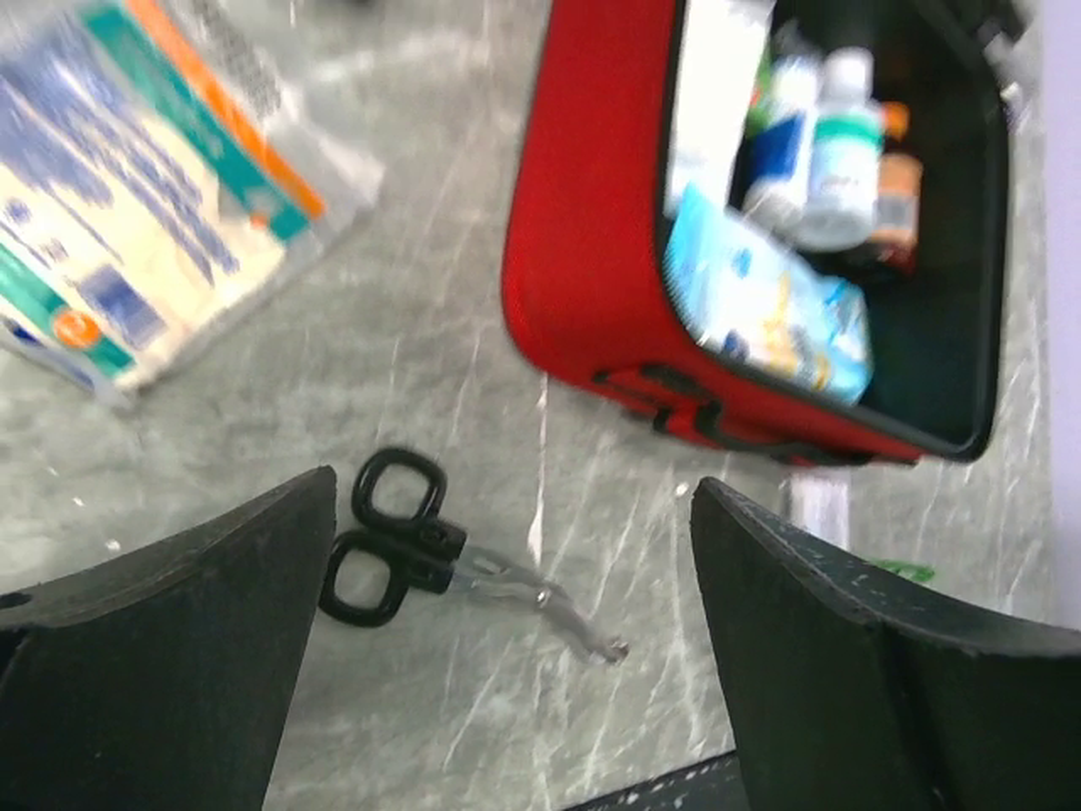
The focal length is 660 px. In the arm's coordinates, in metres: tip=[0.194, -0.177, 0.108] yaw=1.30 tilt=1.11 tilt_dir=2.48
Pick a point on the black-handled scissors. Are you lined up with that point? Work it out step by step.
Black-handled scissors: pixel (423, 548)
Going straight down, the gripper lands at: (350, 480)
Error right in the picture ≈ 0.026 m
Error up in the picture ≈ -0.024 m
Picture right, in the arm's axes = (cos(yaw), sin(yaw)) = (cos(1.30), sin(1.30)) = (0.267, 0.964)
Picture up, in the arm's axes = (-sin(yaw), cos(yaw)) = (-0.964, 0.267)
Move = error right * picture right + error up * picture up = 0.026 * (0.267, 0.964) + (-0.024) * (-0.964, 0.267) = (0.030, 0.019) m
Target = tip + move = (0.194, -0.177) + (0.030, 0.019) = (0.224, -0.158) m
Distance to move = sqrt(0.030^2 + 0.019^2) = 0.036 m
Lined up (within 0.02 m)? 0.036 >= 0.02, so no
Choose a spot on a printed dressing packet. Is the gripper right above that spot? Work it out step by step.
Printed dressing packet: pixel (156, 215)
Going straight down, the gripper lands at: (350, 480)
Error right in the picture ≈ -0.065 m
Error up in the picture ≈ 0.075 m
Picture right, in the arm's axes = (cos(yaw), sin(yaw)) = (cos(1.30), sin(1.30)) = (0.267, 0.964)
Picture up, in the arm's axes = (-sin(yaw), cos(yaw)) = (-0.964, 0.267)
Move = error right * picture right + error up * picture up = -0.065 * (0.267, 0.964) + 0.075 * (-0.964, 0.267) = (-0.090, -0.043) m
Target = tip + move = (0.194, -0.177) + (-0.090, -0.043) = (0.104, -0.220) m
Distance to move = sqrt((-0.090)^2 + (-0.043)^2) = 0.100 m
Lined up (within 0.02 m)? 0.100 >= 0.02, so no
